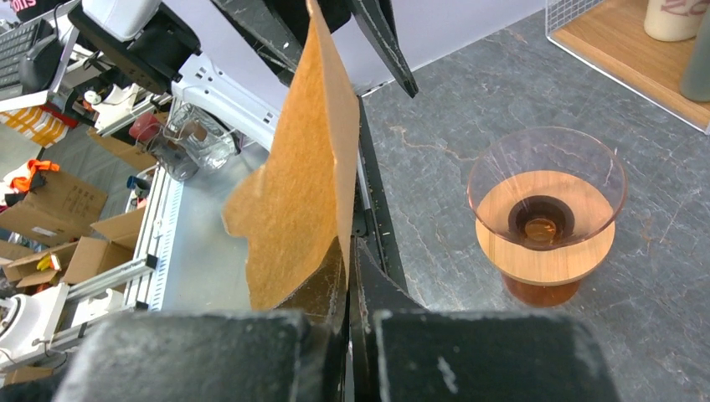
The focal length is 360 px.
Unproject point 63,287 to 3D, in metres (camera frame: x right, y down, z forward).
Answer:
(-0.674, 0.199, 0.829)

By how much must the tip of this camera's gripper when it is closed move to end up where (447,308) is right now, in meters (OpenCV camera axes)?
(0.128, 0.125, 0.333)

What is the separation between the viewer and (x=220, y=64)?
29.52 inches

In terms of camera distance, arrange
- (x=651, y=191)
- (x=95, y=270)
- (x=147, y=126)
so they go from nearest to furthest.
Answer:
(x=651, y=191) → (x=147, y=126) → (x=95, y=270)

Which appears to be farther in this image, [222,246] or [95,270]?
[95,270]

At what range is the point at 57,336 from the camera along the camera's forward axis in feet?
2.525

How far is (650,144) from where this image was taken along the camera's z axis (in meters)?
0.475

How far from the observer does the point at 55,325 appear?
786 millimetres

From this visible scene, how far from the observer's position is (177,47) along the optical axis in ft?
1.527

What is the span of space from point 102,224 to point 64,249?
1630 millimetres

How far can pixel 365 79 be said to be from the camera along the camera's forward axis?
0.829m

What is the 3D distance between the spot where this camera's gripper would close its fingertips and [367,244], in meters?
0.442

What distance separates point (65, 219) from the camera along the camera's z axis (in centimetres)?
247.3

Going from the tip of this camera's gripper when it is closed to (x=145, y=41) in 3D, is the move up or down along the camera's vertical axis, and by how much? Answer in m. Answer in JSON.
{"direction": "up", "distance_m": 0.216}

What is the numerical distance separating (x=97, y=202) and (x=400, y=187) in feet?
9.614

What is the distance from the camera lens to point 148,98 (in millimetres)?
1159

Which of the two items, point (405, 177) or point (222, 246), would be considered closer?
point (405, 177)

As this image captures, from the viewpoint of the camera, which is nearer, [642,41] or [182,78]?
[182,78]

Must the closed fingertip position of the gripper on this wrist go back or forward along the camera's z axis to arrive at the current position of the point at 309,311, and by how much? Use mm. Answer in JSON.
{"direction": "back", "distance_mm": 72}

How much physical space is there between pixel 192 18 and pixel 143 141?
1.114 feet

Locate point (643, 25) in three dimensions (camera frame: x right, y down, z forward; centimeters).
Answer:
(44.6, -27.1, 55.0)

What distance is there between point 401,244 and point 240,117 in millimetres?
301

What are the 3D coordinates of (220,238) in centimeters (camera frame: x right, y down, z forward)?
(-27.4, 7.5, 74.2)

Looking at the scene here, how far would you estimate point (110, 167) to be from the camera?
3046 mm

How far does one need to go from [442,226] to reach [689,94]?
1.170 feet

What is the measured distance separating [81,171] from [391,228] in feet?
12.260

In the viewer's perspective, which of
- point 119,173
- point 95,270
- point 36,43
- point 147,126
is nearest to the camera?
point 36,43
